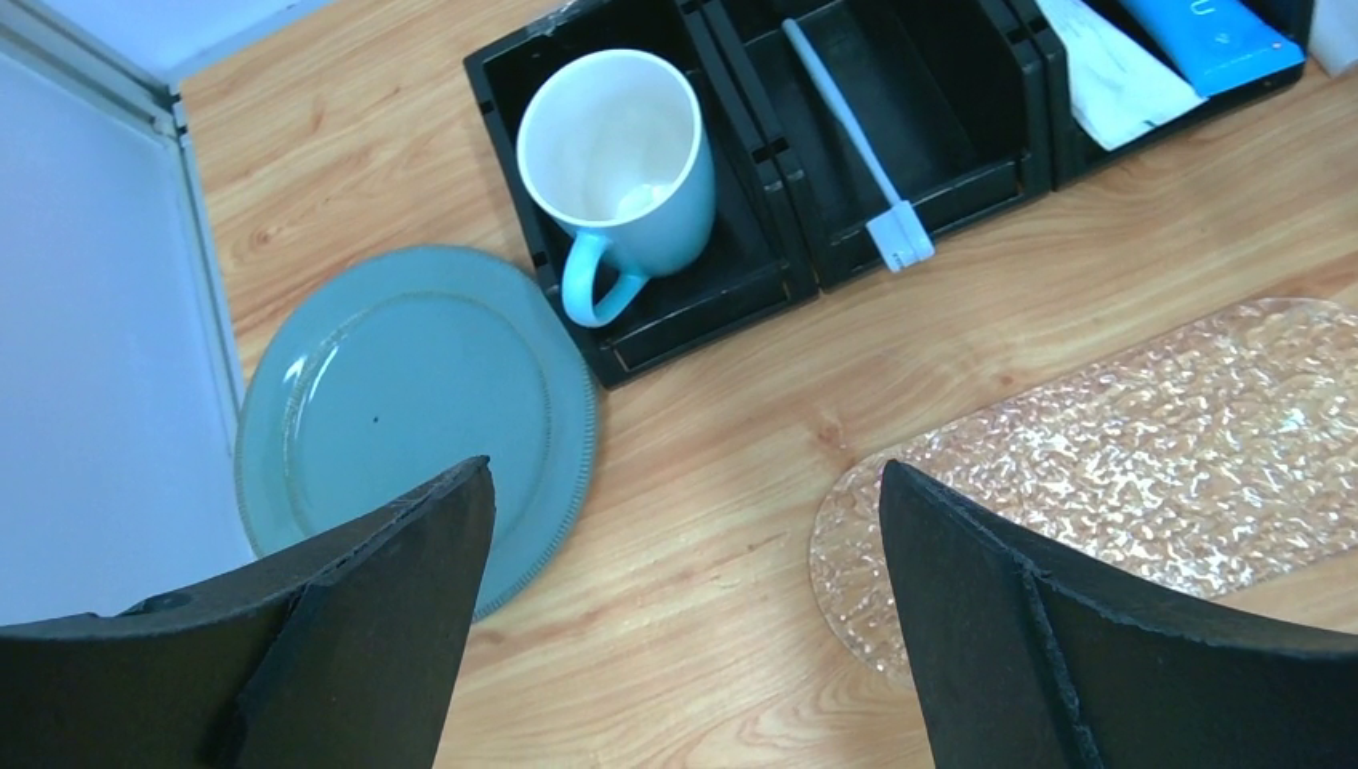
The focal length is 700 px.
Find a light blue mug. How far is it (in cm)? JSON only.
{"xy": [617, 152], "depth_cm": 35.7}
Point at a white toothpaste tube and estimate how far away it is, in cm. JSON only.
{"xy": [1121, 82], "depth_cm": 31.6}
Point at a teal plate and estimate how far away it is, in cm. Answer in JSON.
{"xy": [417, 409], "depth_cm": 40.0}
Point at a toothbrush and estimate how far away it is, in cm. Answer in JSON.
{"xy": [900, 236], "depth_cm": 31.4}
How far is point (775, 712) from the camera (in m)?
0.340
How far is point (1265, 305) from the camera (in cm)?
33.1
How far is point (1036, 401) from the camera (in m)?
0.343
